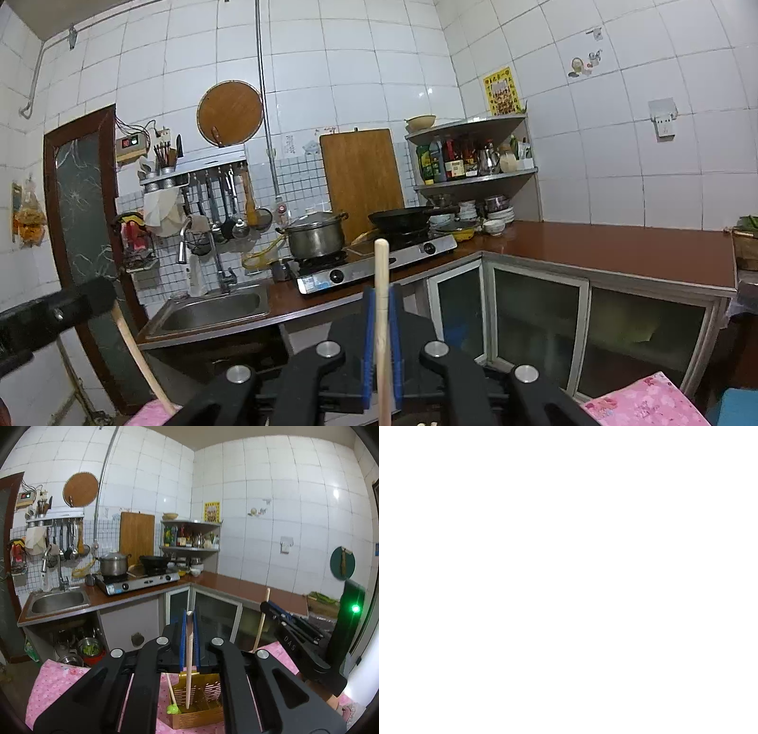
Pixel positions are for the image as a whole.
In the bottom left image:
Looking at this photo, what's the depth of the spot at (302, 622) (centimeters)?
15.7 cm

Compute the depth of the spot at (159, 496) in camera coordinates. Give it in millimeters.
1593 mm

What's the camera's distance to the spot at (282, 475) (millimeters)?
1105 mm

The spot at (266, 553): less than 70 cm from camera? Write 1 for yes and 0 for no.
0

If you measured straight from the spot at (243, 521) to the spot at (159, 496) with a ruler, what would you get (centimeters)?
107.4 cm

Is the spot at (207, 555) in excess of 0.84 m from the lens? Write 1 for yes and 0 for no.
1

